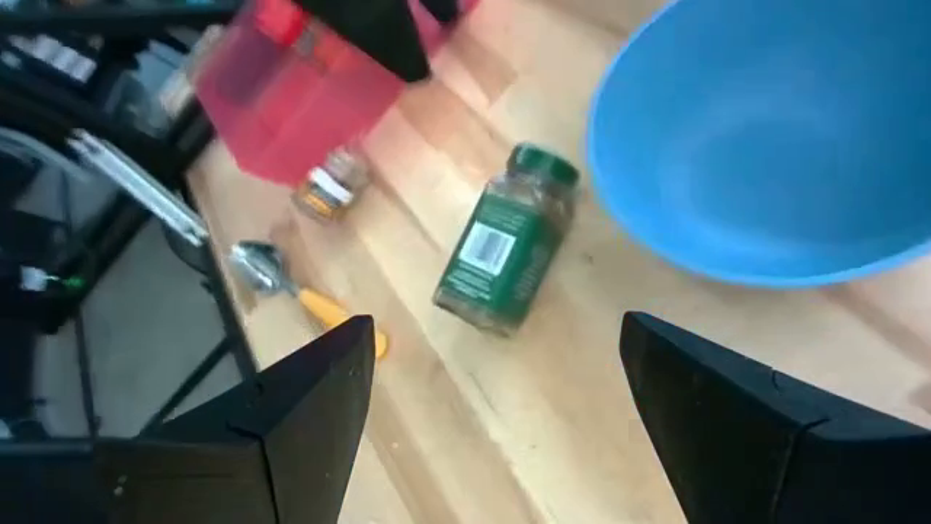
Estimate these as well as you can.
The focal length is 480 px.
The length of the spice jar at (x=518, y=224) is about 0.105m.
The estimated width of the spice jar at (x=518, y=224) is 0.054m.
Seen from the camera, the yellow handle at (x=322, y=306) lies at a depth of 0.369m.
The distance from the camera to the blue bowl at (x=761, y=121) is 0.247m.
